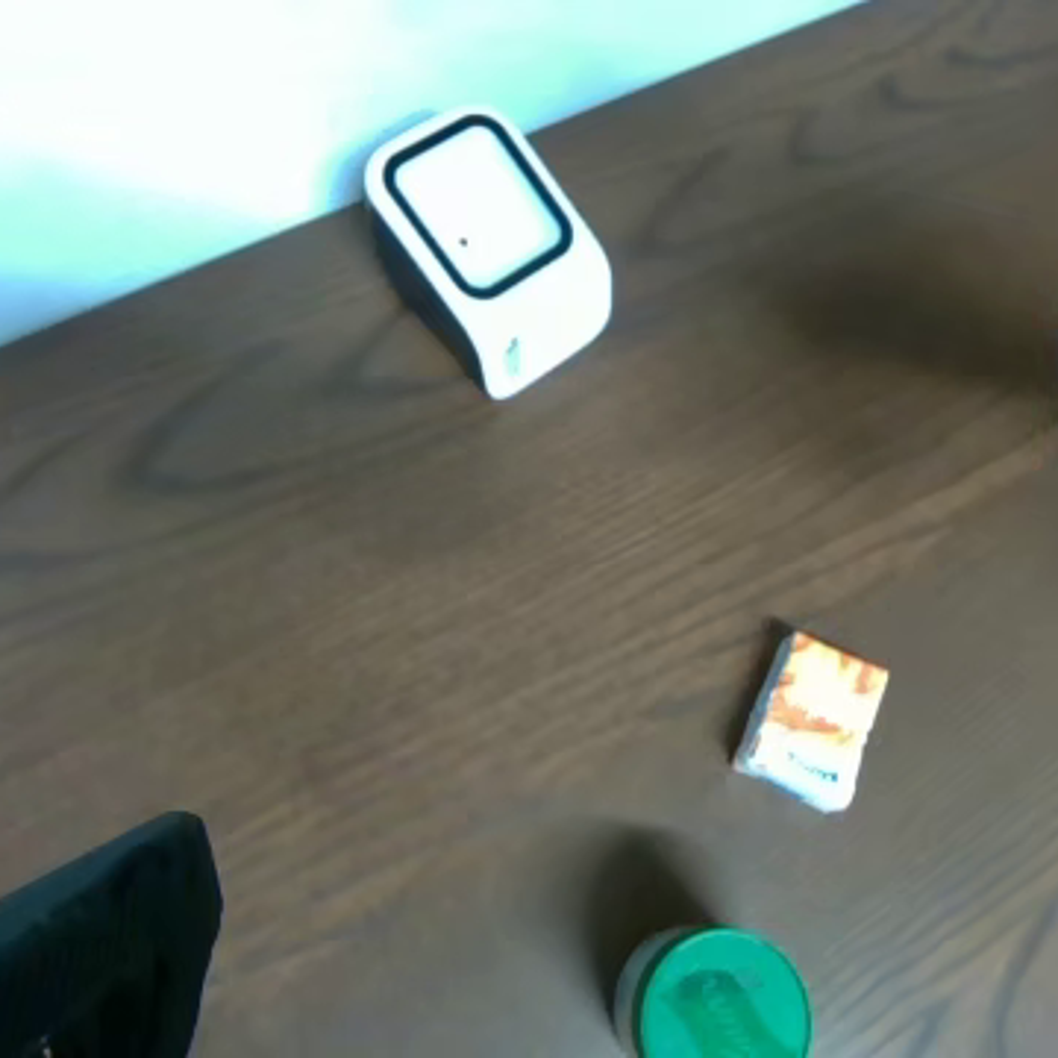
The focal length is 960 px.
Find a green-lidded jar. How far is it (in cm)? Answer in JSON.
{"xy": [709, 988], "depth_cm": 35.8}
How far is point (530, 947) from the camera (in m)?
0.43
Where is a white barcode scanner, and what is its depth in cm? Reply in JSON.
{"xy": [489, 248], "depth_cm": 48.0}
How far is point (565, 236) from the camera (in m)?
0.50
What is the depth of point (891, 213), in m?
0.63
